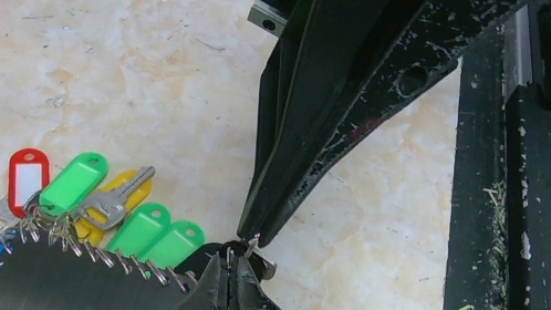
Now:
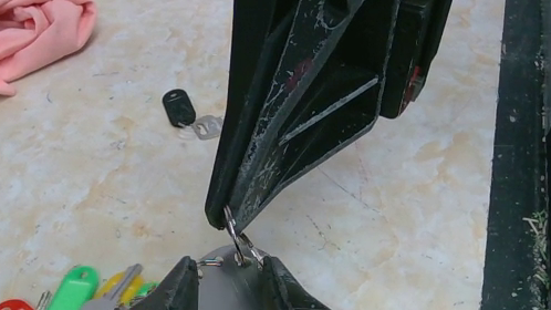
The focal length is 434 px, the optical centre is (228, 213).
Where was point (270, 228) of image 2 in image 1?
[228, 199]
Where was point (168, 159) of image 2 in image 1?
[114, 120]
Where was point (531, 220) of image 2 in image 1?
[491, 191]
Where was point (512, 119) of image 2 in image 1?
[474, 85]
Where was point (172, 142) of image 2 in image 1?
[117, 100]
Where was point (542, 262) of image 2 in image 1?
[501, 234]
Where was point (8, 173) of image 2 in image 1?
out of view
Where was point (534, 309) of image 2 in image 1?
[493, 282]
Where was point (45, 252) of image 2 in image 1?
out of view
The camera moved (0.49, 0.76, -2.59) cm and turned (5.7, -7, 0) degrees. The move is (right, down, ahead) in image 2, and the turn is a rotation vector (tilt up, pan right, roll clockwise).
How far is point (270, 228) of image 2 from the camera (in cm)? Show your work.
Same point in image 1: (228, 199)
Lens distortion: small
Corrected for the turn = (228, 199) rotated by (-5.7, 7, 0) degrees = (281, 242)
Parallax in y = 242 - 228 = 14 px
Pixels from centre = 242 - 213 = 29 px
Depth = (focal length · move down - pixels from centre · move ahead) / parallax = (434 · 0.76 - 29 · (-2.59)) / 14 = (329.84 - (-75.11)) / 14 = 404.95 / 14 = 28.9 cm
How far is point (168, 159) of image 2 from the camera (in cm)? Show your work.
Same point in image 1: (114, 120)
Lens distortion: small
Corrected for the turn = (114, 120) rotated by (-5.7, 7, 0) degrees = (171, 166)
Parallax in y = 166 - 159 = 7 px, too small to triangulate
Depth ≈ 32.5 cm
